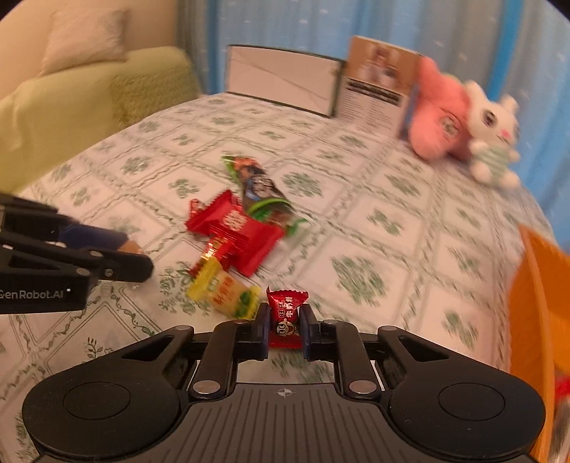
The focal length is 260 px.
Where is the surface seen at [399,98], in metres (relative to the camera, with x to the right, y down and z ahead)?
(0.211, -0.272, 0.401)

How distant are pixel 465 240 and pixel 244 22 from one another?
4.009 ft

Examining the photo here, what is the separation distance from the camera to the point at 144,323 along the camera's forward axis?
6.21 inches

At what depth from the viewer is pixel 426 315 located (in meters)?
0.183

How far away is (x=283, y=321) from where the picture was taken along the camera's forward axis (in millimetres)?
131

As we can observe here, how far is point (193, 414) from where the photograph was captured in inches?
1.83

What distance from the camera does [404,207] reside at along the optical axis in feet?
0.920

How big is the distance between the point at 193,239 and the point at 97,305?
0.322 feet

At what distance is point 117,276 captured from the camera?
0.431 ft

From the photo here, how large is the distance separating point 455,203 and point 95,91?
51.93 inches

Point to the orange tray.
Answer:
[531,321]

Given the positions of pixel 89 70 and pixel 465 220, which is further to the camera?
pixel 89 70

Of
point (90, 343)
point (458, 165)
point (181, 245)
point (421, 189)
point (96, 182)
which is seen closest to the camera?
point (90, 343)

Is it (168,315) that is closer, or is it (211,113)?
(168,315)

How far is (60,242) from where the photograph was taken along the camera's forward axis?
134 mm

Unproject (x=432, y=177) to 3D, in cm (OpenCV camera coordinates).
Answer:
(22.4, -10.5, 35.0)

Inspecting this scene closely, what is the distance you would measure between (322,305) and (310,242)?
0.211 ft

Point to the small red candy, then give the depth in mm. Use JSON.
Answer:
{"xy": [285, 317], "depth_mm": 133}

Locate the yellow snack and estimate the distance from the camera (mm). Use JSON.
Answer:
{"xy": [224, 294], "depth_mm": 164}

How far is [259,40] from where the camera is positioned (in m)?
0.871
